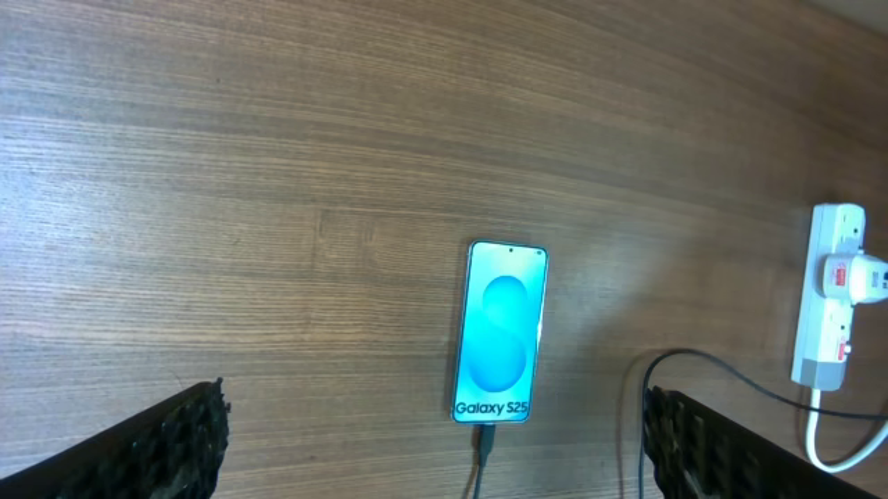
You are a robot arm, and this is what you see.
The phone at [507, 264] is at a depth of 14.3 inches.
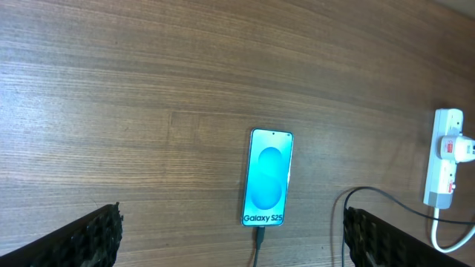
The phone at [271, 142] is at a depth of 14.3 inches.
